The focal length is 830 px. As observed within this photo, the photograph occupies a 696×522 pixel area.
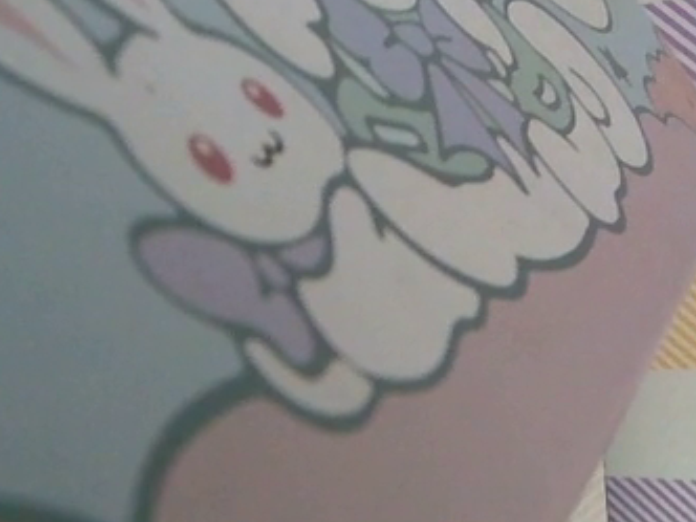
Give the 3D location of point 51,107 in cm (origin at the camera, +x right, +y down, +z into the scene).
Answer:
(-1.9, -1.0, 5.5)

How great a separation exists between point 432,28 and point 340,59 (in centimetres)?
1.7

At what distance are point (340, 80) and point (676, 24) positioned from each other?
1.891 feet

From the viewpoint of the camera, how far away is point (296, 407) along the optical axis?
2.13 inches

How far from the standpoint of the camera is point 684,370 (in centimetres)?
60.5

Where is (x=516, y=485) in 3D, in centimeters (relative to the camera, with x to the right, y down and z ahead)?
(1.3, 1.7, 6.2)

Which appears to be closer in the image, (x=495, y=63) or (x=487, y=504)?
(x=487, y=504)

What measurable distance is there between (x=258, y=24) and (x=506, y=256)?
0.097ft

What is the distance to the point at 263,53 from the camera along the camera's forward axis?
0.070 meters

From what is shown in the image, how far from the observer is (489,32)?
0.313 feet

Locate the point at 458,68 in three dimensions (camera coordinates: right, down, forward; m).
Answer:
(0.011, -0.020, 0.087)

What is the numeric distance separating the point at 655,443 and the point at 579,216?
1.951 feet

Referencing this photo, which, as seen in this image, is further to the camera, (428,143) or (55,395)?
(428,143)

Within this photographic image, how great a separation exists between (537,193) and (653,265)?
0.058 feet

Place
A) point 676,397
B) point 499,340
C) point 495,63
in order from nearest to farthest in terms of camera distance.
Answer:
point 499,340
point 495,63
point 676,397

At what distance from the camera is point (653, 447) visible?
0.623m

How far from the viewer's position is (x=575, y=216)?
0.086 m

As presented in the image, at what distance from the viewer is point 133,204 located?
55mm

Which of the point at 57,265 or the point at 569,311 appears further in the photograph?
the point at 569,311

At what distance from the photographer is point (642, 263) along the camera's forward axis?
89mm

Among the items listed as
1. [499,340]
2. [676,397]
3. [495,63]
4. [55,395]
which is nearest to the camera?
[55,395]

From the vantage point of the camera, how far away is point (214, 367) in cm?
5.2
